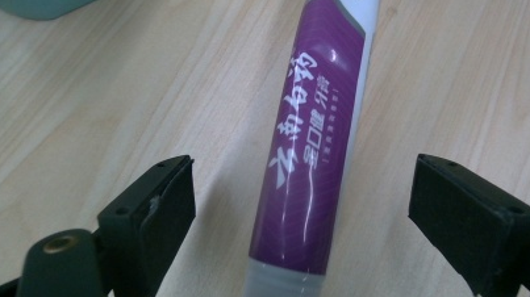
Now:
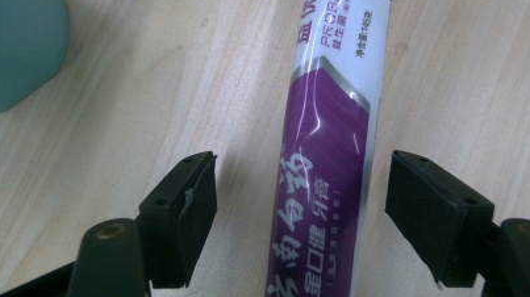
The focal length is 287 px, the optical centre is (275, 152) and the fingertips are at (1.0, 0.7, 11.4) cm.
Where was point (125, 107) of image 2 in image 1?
[158, 28]
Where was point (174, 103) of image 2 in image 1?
[200, 30]
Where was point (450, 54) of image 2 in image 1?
[431, 19]
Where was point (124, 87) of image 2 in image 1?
[159, 13]
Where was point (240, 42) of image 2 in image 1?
out of view
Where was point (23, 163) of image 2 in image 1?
[57, 64]
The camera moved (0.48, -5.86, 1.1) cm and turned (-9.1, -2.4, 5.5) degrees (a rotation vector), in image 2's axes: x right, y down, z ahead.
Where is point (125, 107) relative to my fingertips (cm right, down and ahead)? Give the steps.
Match in image 1: (158, 28)
Lens distortion: small
Corrected for the turn = (158, 28) rotated by (9.1, 2.4, -5.5) degrees = (148, -15)
Shift in y = -15 - 107 = -122 px
Pixels from centre = -15 - 152 = -167 px
Depth = (focal length × move down - pixels from centre × move ahead) / shift = (287 × (-5.86) - (-167) × 1.1) / (-122) = (-1681.82 - (-183.7)) / (-122) = -1498.12 / (-122) = 12.3 cm
Right of the camera = (x - centre x) × depth / focal length = (125 - 275) × 12.3 / 287 = -6.4 cm
Down from the camera = (y - centre y) × depth / focal length = (107 - 152) × 12.3 / 287 = -1.9 cm
Offset = (right, down, depth) - fingertips = (-6.4, -1.9, 12.3) - (1.0, 0.7, 11.4) = (-7.4, -2.6, 0.9) cm
Between the fingers? no
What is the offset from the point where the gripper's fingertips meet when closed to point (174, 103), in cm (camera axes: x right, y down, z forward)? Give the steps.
Match in image 1: (200, 30)
Lens distortion: small
Corrected for the turn = (200, 30) rotated by (9.1, 2.4, -5.5) degrees = (193, -18)
Shift in y = -18 - 103 = -121 px
Pixels from centre = -18 - 152 = -170 px
Depth = (focal length × move down - pixels from centre × move ahead) / shift = (287 × (-5.86) - (-170) × 1.1) / (-121) = (-1681.82 - (-187)) / (-121) = -1494.82 / (-121) = 12.4 cm
Right of the camera = (x - centre x) × depth / focal length = (174 - 275) × 12.4 / 287 = -4.4 cm
Down from the camera = (y - centre y) × depth / focal length = (103 - 152) × 12.4 / 287 = -2.1 cm
Offset = (right, down, depth) - fingertips = (-4.4, -2.1, 12.4) - (1.0, 0.7, 11.4) = (-5.4, -2.8, 1.0) cm
Between the fingers? no
